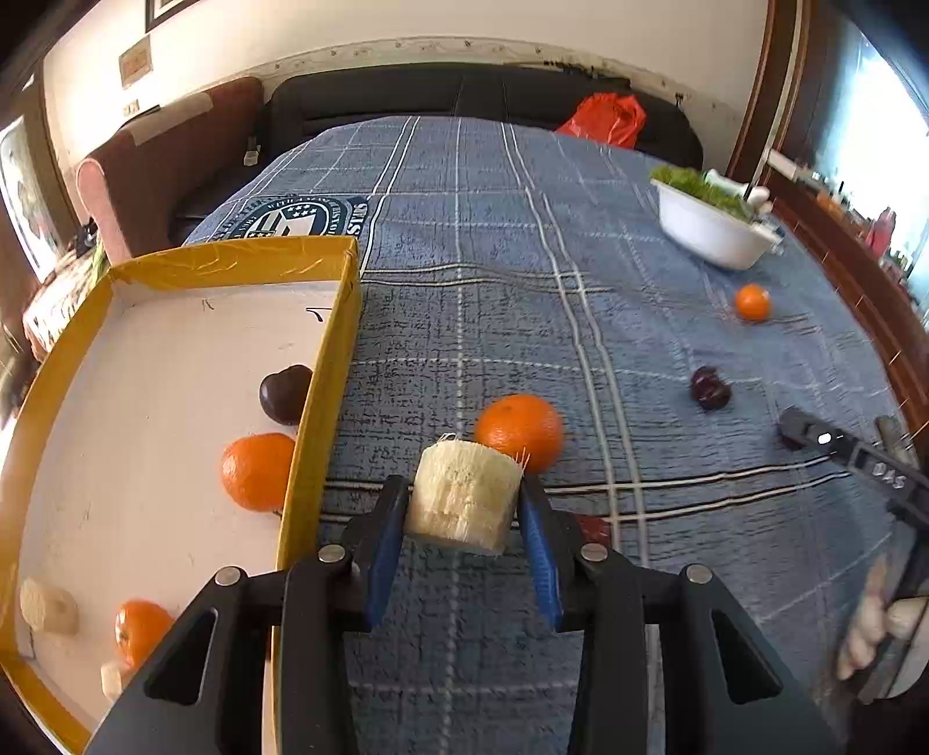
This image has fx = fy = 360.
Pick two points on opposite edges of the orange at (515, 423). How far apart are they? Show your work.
Actual size ≈ 3.6 cm
Opposite edges: (488, 406), (561, 452)
Apparent size = √((561 − 488)² + (452 − 406)²) = 86 px
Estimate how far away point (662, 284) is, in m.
0.25
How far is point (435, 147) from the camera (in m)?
0.40
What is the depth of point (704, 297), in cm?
24.6
